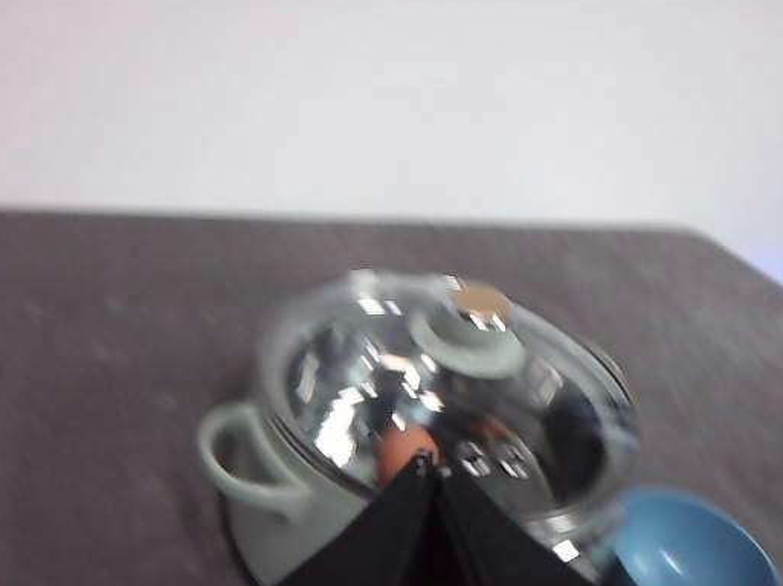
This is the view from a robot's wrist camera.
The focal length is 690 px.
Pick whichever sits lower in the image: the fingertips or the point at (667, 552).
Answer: the point at (667, 552)
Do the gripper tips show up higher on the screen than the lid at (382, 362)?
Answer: no
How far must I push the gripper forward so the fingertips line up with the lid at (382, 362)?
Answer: 33.6 centimeters
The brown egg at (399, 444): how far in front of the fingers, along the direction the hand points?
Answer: 28.7 centimeters
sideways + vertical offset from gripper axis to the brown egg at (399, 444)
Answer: 2.2 centimeters to the left, 15.8 centimeters down
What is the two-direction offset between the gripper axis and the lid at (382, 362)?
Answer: 3.6 centimeters to the left, 12.0 centimeters down
